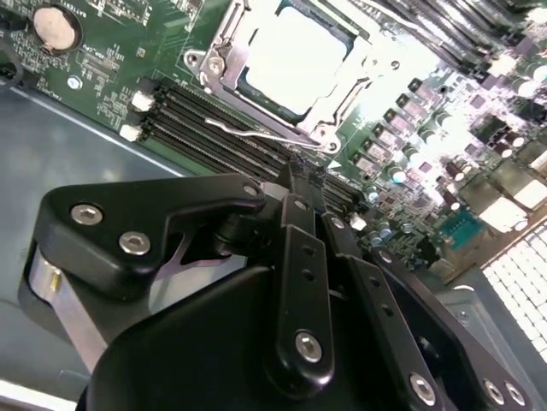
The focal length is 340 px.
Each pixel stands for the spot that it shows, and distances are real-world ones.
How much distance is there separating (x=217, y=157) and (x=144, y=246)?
145 millimetres

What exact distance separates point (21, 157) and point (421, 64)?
205 mm

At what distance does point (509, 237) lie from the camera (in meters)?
0.202

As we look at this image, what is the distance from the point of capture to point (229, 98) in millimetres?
192

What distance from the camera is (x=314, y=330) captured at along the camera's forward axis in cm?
6.7

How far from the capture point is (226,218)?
0.104 meters

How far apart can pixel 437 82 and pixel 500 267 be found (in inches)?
4.54

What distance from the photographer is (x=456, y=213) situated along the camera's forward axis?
23.0 cm

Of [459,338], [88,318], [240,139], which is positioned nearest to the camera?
[88,318]

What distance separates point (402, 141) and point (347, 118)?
37 mm

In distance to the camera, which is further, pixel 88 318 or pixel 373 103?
pixel 373 103

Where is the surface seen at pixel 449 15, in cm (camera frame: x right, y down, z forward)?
(8.8, -9.3, 16.6)

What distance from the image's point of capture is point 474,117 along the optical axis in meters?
0.195

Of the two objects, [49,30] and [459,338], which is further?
[49,30]

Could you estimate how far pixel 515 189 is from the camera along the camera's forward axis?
193 mm

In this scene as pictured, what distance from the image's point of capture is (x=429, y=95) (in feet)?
0.601

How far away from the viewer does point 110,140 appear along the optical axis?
0.658 ft

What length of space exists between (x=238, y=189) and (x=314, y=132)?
101mm

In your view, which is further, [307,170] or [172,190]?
[307,170]

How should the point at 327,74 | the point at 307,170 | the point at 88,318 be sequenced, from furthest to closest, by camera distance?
the point at 327,74 → the point at 307,170 → the point at 88,318

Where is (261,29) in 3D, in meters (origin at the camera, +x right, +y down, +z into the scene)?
(-0.005, -0.086, 0.167)

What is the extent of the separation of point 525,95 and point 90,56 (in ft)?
0.774

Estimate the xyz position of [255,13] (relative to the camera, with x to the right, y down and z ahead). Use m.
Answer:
(-0.008, -0.093, 0.164)
